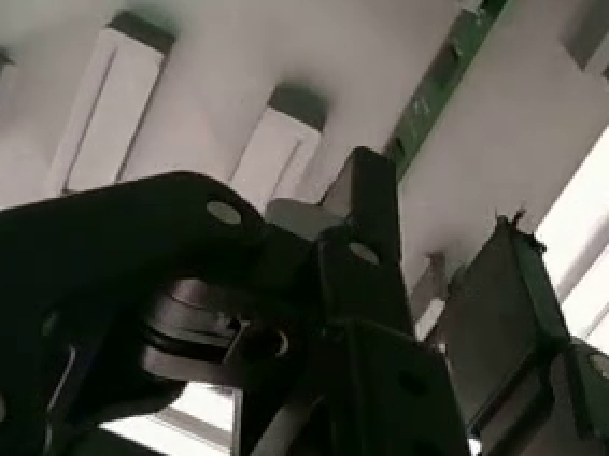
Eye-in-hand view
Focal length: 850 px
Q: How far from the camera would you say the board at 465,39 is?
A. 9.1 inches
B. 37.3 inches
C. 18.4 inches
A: A. 9.1 inches
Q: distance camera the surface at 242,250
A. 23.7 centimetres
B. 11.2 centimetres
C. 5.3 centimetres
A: B. 11.2 centimetres
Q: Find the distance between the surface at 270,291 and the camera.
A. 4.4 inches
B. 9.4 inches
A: A. 4.4 inches
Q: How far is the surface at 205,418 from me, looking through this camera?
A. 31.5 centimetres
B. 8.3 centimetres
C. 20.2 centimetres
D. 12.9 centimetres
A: A. 31.5 centimetres
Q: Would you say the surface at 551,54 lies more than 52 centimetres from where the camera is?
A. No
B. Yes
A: A. No
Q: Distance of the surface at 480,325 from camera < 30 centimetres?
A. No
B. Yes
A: B. Yes
